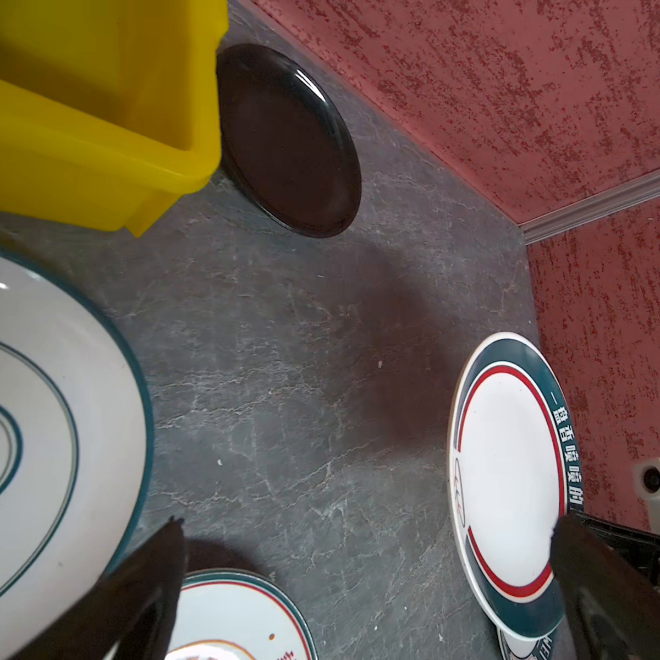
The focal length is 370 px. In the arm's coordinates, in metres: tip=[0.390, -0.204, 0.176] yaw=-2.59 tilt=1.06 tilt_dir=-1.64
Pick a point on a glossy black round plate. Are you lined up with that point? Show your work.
Glossy black round plate: pixel (291, 143)
Where the gripper would land if lowered straight down: (144, 499)
Offset right in the picture ≈ 0.066 m
Offset up in the picture ≈ 0.261 m
Picture right, in the arm's axes = (cos(yaw), sin(yaw)) = (cos(-2.59), sin(-2.59)) = (-0.852, -0.524)
Picture up, in the arm's axes = (-sin(yaw), cos(yaw)) = (0.524, -0.852)
Move = offset right × picture right + offset up × picture up = 0.066 × (-0.852, -0.524) + 0.261 × (0.524, -0.852) = (0.081, -0.257) m
New position = tip + move = (0.390, -0.204) + (0.081, -0.257) = (0.471, -0.461) m
Distance to move = √(0.081² + (-0.257)²) = 0.269 m
Lined up (within 0.02 m)? 0.269 ≥ 0.02, so no
